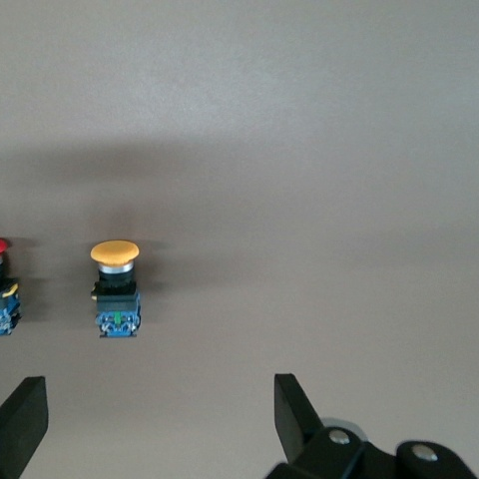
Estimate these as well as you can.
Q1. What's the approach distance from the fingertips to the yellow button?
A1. Approx. 160 mm

